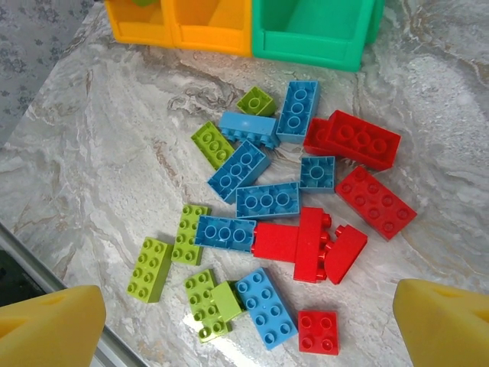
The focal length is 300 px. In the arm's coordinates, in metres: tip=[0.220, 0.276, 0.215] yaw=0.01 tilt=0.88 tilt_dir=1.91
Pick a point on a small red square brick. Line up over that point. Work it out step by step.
Small red square brick: pixel (318, 331)
Going straight down, the gripper lands at: (330, 298)
Gap right in the picture ≈ -0.010 m
Gap up in the picture ≈ -0.025 m
Picture right, in the arm's axes = (cos(yaw), sin(yaw)) = (cos(0.01), sin(0.01)) = (1.000, 0.010)
Picture up, in the arm's axes = (-sin(yaw), cos(yaw)) = (-0.010, 1.000)
Move = gap right × picture right + gap up × picture up = -0.010 × (1.000, 0.010) + (-0.025) × (-0.010, 1.000) = (-0.010, -0.025) m
Target = tip + move = (0.220, 0.276) + (-0.010, -0.025) = (0.210, 0.251) m
Length of the move = √((-0.010)² + (-0.025)²) = 0.027 m
Lined up already (within 0.02 m)? 0.027 ≥ 0.02, so no
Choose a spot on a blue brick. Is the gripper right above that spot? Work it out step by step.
Blue brick: pixel (263, 306)
Going straight down, the gripper lands at: (330, 298)
Gap right in the picture ≈ -0.056 m
Gap up in the picture ≈ -0.005 m
Picture right, in the arm's axes = (cos(yaw), sin(yaw)) = (cos(0.01), sin(0.01)) = (1.000, 0.010)
Picture up, in the arm's axes = (-sin(yaw), cos(yaw)) = (-0.010, 1.000)
Move = gap right × picture right + gap up × picture up = -0.056 × (1.000, 0.010) + (-0.005) × (-0.010, 1.000) = (-0.056, -0.006) m
Target = tip + move = (0.220, 0.276) + (-0.056, -0.006) = (0.164, 0.270) m
Length of the move = √((-0.056)² + (-0.006)²) = 0.056 m
Lined up (within 0.02 m)? 0.056 ≥ 0.02, so no
